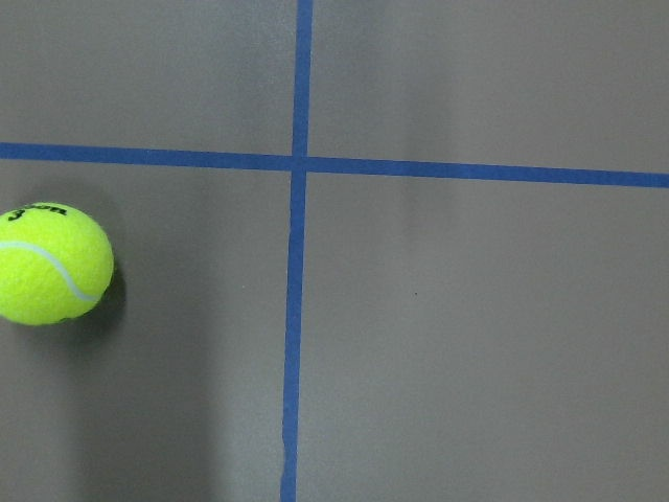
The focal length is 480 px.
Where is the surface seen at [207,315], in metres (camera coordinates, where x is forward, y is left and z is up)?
(0.315, 0.083, -0.043)

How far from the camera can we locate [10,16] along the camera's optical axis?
299 mm

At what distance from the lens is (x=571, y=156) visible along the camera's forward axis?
33.8 centimetres

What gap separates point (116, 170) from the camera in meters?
0.31

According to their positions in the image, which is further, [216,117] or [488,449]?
[488,449]

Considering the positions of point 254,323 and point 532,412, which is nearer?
point 254,323

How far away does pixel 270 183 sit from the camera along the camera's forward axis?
0.32m

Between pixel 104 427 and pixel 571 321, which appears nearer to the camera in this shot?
pixel 104 427

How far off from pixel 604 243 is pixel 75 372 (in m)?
0.37

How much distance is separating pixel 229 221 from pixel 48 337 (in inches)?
5.32

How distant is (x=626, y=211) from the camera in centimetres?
34.3

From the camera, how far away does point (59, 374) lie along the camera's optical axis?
0.31 meters

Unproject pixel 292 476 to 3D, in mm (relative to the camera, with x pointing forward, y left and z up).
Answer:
(322, 28, -152)

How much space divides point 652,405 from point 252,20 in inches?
15.28

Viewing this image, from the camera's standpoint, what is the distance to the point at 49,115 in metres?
0.30

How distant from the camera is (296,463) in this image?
322 mm

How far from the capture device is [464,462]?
33.4cm

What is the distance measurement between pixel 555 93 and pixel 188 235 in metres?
0.27

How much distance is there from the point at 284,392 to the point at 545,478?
195 millimetres

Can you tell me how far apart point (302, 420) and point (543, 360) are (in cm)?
17.3

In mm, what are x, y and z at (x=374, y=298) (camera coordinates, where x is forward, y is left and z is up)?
(326, -27, -33)
